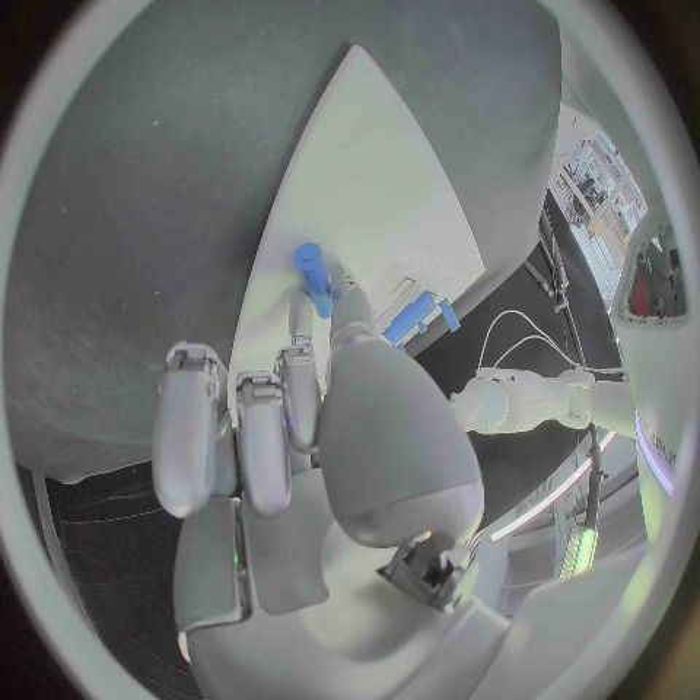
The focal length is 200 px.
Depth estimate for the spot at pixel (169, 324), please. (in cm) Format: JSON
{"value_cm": 8.5}
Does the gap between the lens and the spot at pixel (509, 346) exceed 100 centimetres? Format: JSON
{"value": false}
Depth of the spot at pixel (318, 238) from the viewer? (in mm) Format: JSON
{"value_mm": 97}
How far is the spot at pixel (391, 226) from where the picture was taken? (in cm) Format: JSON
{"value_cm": 11.5}
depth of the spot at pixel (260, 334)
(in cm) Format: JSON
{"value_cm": 13.9}
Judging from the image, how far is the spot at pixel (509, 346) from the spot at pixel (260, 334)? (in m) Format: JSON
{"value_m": 0.819}
